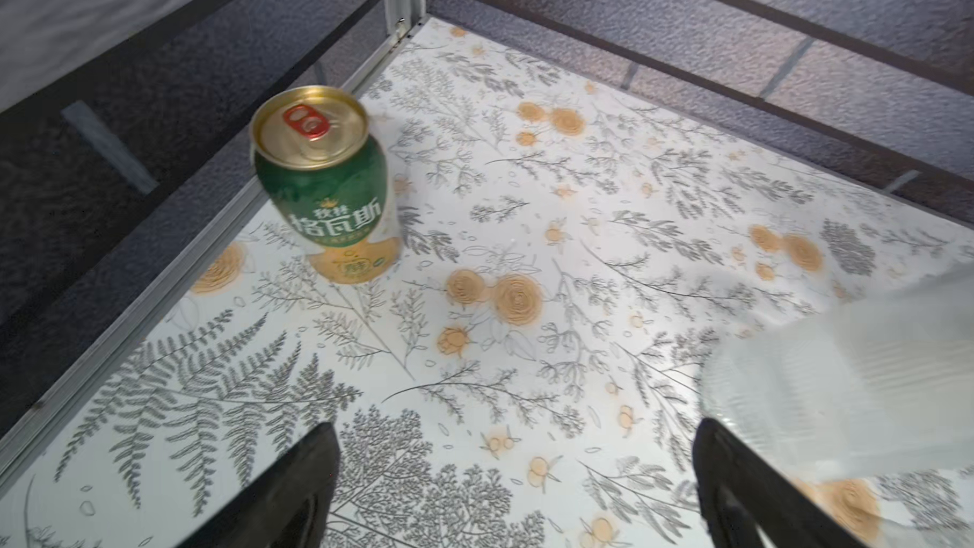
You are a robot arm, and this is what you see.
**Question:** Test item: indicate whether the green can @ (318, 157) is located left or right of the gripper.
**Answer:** left

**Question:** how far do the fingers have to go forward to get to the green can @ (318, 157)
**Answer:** 4.2in

